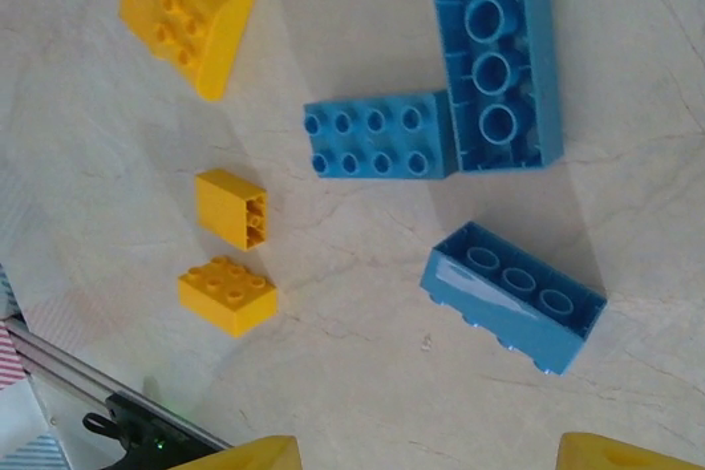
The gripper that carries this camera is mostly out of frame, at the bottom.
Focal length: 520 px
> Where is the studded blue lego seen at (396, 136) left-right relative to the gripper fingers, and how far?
1.1 cm to the left, roughly.
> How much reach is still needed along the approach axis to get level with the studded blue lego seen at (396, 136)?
13.0 cm from the fingertips.
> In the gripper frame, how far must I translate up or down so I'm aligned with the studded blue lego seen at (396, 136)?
Move 2.9 cm up.
